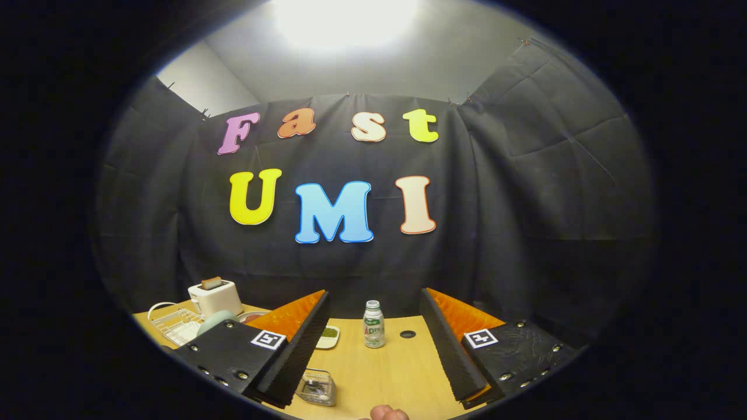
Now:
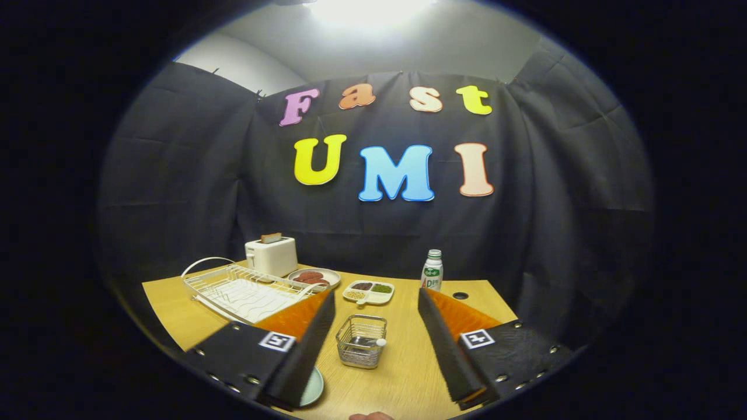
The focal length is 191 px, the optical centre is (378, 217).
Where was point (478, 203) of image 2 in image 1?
[421, 240]
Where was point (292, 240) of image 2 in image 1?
[232, 285]
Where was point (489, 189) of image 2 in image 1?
[431, 225]
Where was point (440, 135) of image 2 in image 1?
[381, 168]
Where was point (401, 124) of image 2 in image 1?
[341, 156]
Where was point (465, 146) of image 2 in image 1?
[407, 180]
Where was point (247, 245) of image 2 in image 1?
[190, 290]
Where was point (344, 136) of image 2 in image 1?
[279, 171]
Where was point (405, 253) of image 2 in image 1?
[348, 294]
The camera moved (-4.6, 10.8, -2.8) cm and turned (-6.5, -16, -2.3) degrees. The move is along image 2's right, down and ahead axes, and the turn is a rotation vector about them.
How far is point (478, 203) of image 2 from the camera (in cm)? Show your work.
Match in image 1: (421, 240)
Lens distortion: too large to triangulate
Depth by eye ≈ 78.5 cm
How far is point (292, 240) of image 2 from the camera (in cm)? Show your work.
Match in image 1: (232, 285)
Lens distortion: too large to triangulate
Depth by eye ≈ 73.7 cm
